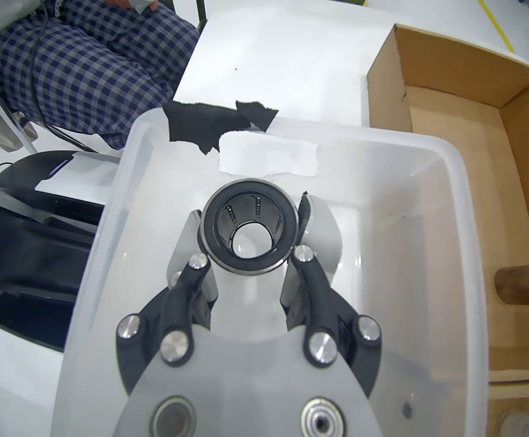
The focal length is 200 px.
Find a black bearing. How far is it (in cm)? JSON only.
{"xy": [247, 266], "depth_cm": 9.9}
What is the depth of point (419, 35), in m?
0.19
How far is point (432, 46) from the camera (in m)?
0.20
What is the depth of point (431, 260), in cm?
11.1
